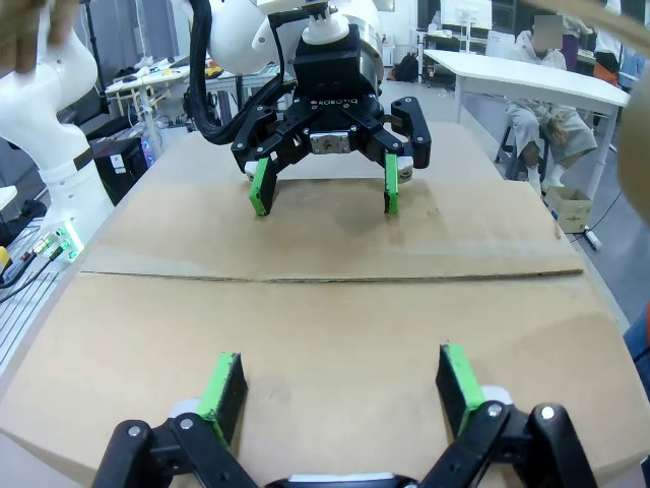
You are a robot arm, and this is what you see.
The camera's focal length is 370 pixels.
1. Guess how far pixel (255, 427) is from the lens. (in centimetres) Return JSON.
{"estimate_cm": 13.1}
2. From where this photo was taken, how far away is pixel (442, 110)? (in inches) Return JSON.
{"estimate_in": 126.4}
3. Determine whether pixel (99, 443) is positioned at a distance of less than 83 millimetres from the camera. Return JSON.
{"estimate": false}
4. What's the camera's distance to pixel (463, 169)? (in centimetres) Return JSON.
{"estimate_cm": 53.4}
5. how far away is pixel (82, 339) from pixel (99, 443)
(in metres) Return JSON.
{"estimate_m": 0.066}
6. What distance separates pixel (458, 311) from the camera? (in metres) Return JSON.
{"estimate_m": 0.189}
